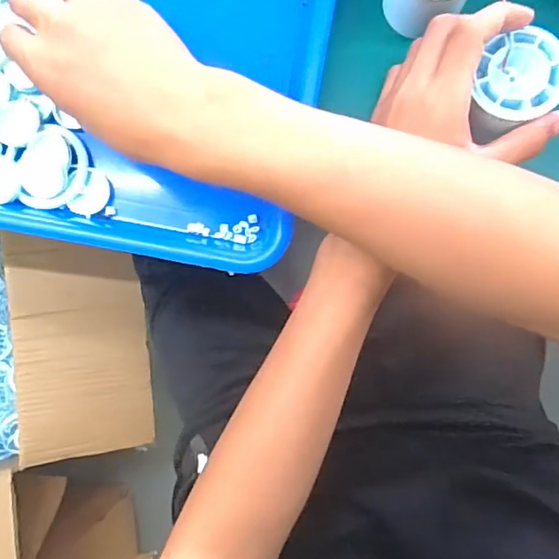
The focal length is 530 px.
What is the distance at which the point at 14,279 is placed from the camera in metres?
0.673

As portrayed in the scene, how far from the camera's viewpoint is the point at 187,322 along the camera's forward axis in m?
0.561

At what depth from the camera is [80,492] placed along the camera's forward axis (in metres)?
0.847

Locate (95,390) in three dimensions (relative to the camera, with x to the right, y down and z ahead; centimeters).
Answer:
(-25.5, 15.5, 72.1)

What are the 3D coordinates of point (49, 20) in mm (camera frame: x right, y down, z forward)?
(-121, -134, 279)

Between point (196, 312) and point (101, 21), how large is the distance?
0.324 metres

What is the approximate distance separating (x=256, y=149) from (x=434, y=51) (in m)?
0.128

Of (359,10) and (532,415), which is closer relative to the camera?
(359,10)

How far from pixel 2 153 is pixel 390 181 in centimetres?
26.3

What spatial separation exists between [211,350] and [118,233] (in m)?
0.223

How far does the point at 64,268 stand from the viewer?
0.689 metres

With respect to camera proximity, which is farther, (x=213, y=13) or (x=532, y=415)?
(x=532, y=415)

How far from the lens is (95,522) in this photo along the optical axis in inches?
34.23

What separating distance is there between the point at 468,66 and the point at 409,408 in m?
0.317

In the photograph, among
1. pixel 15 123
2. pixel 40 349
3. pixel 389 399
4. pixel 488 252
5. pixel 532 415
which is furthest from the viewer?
pixel 40 349

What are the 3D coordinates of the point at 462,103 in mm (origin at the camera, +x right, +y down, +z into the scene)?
(99, -95, 296)

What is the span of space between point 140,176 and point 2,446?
24.91 inches

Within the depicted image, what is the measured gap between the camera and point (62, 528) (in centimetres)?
79.3

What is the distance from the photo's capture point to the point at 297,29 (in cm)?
36.7

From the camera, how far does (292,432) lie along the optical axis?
12.89 inches

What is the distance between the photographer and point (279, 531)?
0.347 m

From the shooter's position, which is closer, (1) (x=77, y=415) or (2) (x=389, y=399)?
(2) (x=389, y=399)

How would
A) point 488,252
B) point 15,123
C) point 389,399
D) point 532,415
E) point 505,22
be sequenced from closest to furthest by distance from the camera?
point 488,252 → point 505,22 → point 15,123 → point 532,415 → point 389,399
